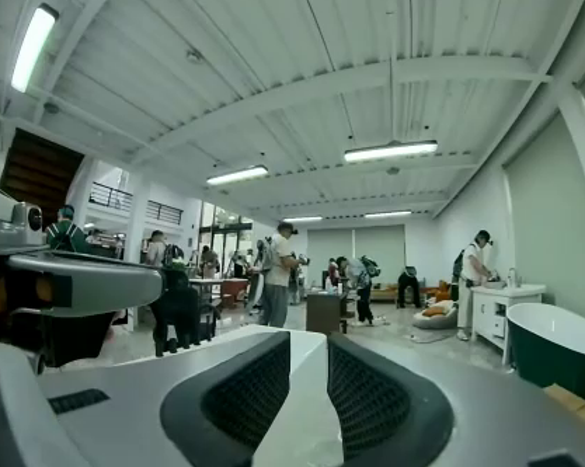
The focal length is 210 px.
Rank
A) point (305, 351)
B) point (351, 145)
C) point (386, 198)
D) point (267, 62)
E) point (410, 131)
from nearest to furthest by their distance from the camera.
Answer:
point (305, 351) → point (267, 62) → point (410, 131) → point (351, 145) → point (386, 198)

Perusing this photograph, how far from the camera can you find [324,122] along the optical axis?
8.235 feet

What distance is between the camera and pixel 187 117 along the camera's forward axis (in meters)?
2.411

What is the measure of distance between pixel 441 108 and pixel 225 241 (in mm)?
5535

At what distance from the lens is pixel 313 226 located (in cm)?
588.4

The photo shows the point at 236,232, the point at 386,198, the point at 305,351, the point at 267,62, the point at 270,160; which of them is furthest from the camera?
the point at 236,232

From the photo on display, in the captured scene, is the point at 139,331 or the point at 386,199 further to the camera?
the point at 386,199

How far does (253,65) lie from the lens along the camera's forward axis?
1.692m

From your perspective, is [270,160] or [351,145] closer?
[351,145]

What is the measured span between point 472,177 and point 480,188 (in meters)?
0.388

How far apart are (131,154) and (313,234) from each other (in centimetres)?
458.9

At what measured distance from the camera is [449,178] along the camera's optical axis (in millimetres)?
3644

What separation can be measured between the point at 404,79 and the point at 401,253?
450.8cm

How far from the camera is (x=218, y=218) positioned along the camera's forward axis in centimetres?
589.7

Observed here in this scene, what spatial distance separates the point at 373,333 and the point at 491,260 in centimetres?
231.2

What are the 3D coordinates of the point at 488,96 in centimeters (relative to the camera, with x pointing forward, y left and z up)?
(155.1, -216.9, 155.2)

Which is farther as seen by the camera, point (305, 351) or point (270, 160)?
point (270, 160)

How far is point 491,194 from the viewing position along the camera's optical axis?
257.0 centimetres

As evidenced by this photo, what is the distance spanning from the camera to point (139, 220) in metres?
3.303

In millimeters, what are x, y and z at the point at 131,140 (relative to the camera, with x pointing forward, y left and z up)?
(2782, 2557, 1431)

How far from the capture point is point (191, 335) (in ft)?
5.467

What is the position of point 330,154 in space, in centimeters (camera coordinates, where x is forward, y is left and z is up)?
(327.0, -60.2, 127.2)

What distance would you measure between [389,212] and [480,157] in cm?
259.8
